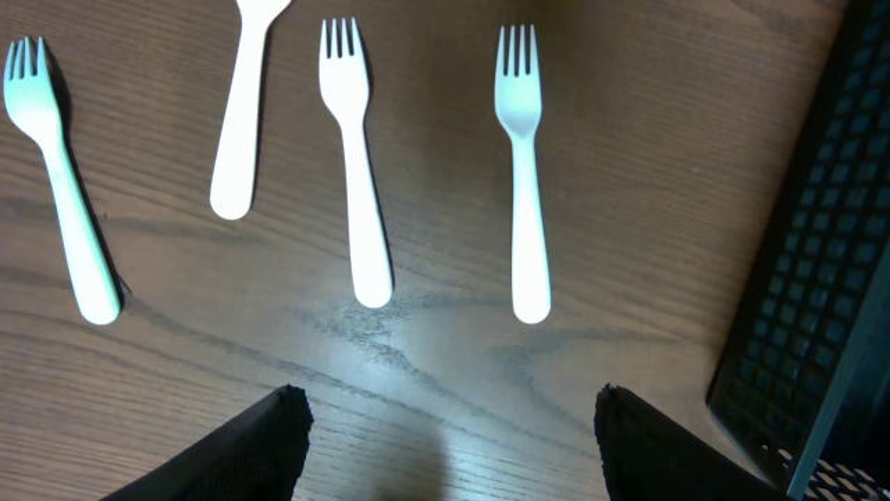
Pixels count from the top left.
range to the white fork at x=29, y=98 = 236 millimeters.
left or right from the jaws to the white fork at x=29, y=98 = Left.
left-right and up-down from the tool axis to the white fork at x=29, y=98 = Left by 220 millimeters / up by 41 millimeters.
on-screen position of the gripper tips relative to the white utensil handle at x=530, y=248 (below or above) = Below.
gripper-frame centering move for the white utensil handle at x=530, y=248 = Right by 47 millimeters / down by 40 millimeters.
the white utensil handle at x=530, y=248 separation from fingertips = 174 millimeters.
